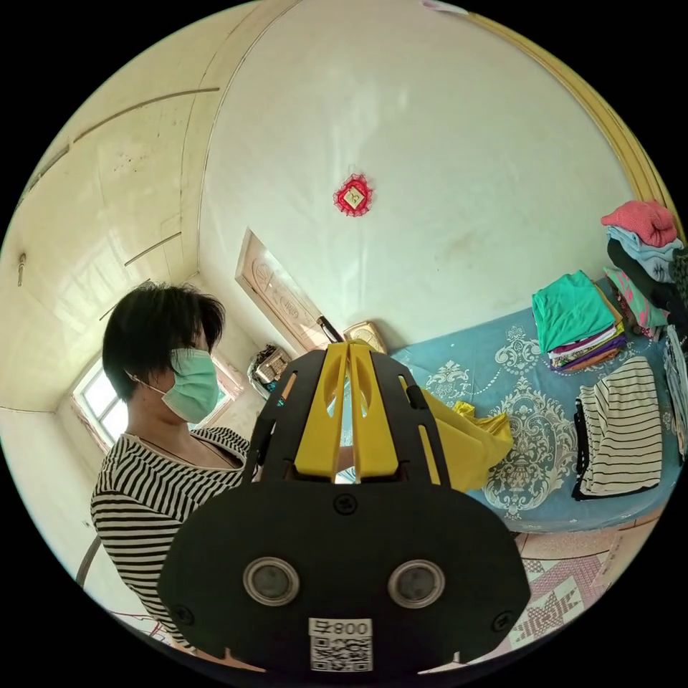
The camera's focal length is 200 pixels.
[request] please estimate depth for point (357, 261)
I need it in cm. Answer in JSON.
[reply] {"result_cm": 153.3}
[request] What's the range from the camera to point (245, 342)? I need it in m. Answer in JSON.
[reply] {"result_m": 3.887}
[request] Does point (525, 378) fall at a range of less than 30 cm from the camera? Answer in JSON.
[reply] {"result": false}
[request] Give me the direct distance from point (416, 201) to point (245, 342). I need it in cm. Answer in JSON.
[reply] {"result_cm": 392.2}
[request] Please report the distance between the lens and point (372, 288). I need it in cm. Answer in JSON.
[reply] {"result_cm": 163.1}
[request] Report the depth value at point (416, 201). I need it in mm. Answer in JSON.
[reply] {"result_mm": 1001}
